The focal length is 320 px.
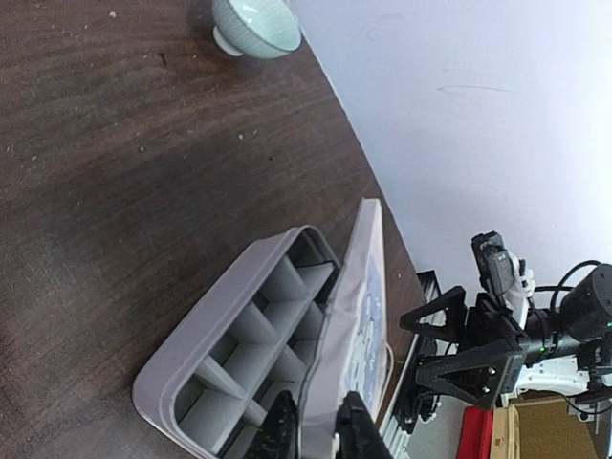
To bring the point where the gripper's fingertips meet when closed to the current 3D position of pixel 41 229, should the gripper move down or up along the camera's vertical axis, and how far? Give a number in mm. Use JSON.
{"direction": "up", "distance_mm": 58}

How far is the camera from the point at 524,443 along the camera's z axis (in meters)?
1.885

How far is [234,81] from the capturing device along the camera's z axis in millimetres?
302

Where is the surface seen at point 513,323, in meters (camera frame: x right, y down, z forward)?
(0.180, 0.077, 0.248)

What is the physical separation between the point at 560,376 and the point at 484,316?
0.269m

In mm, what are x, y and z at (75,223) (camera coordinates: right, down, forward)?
(-147, -10, 161)

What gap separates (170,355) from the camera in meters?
0.170

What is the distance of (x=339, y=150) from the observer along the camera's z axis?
442 millimetres

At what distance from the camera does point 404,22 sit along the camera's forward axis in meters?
0.430

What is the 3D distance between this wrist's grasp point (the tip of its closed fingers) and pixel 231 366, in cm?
13.4

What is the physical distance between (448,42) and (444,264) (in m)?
0.414

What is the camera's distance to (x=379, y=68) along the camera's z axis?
488mm

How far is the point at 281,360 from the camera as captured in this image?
0.719ft

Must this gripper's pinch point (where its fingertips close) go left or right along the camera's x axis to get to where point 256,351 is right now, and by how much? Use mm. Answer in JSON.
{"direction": "left", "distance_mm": 40}

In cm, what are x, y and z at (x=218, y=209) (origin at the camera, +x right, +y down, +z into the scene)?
(-7.8, -2.4, 25.5)

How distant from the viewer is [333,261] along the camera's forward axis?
26.9 cm

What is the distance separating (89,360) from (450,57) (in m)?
0.576

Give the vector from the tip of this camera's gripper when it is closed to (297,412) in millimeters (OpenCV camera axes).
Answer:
(-6, -6, -14)

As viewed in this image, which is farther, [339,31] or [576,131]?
[339,31]

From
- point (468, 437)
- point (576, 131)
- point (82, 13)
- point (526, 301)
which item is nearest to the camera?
point (82, 13)

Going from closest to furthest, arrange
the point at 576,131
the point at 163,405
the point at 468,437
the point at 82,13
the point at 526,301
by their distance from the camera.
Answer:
the point at 163,405
the point at 82,13
the point at 526,301
the point at 576,131
the point at 468,437

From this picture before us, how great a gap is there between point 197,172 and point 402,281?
0.376m

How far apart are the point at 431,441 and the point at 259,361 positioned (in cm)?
47.6

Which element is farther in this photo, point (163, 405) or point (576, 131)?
point (576, 131)

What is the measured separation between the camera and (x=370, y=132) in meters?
0.552

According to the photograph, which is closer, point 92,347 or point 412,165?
point 92,347

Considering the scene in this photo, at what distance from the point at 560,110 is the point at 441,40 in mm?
223
